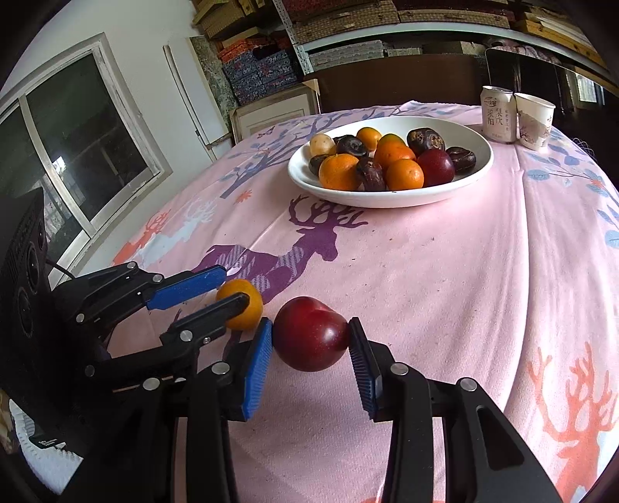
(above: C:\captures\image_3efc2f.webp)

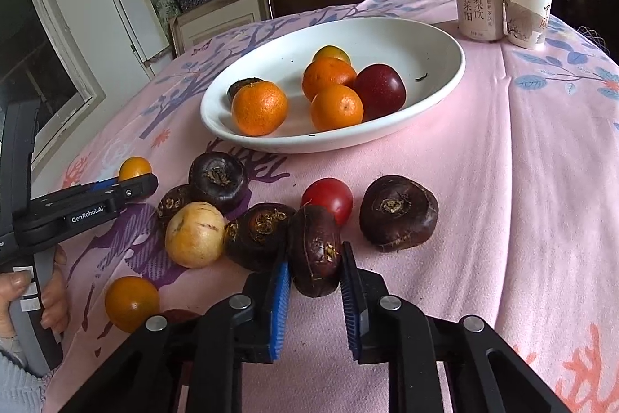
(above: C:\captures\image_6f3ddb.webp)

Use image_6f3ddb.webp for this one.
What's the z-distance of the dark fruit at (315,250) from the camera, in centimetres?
10.9 cm
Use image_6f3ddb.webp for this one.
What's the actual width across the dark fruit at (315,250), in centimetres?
2.2 cm
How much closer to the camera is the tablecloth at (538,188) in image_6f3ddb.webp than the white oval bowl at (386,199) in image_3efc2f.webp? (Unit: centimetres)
5.4 cm
